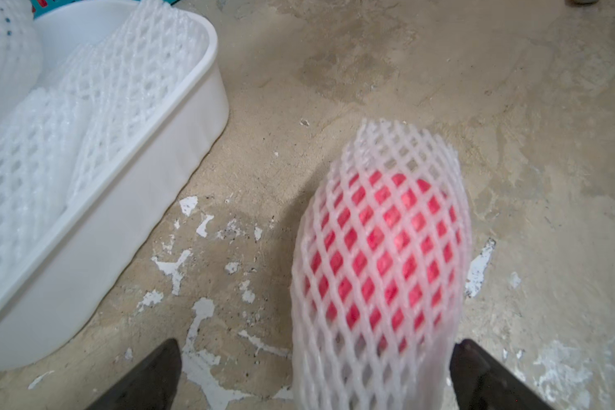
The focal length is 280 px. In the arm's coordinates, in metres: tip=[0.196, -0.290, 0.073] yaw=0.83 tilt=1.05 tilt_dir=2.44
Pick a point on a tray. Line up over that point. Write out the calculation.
Tray: at (164, 194)
Going straight down, the gripper lands at: (326, 369)
Gap right in the image ≈ -0.106 m
Gap up in the image ≈ 0.094 m
Image right, in the arm's axes = (cos(yaw), sin(yaw)) = (cos(0.83), sin(0.83)) = (0.675, 0.738)
Image up, in the arm's axes = (-sin(yaw), cos(yaw)) = (-0.738, 0.675)
Move = gap right · image right + gap up · image up = -0.106 · (0.675, 0.738) + 0.094 · (-0.738, 0.675) = (-0.141, -0.015) m
Goal = tip + move = (0.196, -0.290) + (-0.141, -0.015) = (0.055, -0.305) m
Length of the move = √((-0.141)² + (-0.015)²) = 0.142 m
Lined up already (within 0.02 m)? 0.142 ≥ 0.02, so no
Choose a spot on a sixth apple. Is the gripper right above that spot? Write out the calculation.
Sixth apple: at (395, 239)
Going straight down, the gripper lands at: (326, 369)
Gap right in the image ≈ 0.029 m
Gap up in the image ≈ 0.035 m
Image right, in the arm's axes = (cos(yaw), sin(yaw)) = (cos(0.83), sin(0.83)) = (0.675, 0.738)
Image up, in the arm's axes = (-sin(yaw), cos(yaw)) = (-0.738, 0.675)
Move = gap right · image right + gap up · image up = 0.029 · (0.675, 0.738) + 0.035 · (-0.738, 0.675) = (-0.006, 0.045) m
Goal = tip + move = (0.196, -0.290) + (-0.006, 0.045) = (0.190, -0.245) m
Length of the move = √((-0.006)² + 0.045²) = 0.045 m
Lined up (within 0.02 m)? 0.045 ≥ 0.02, so no
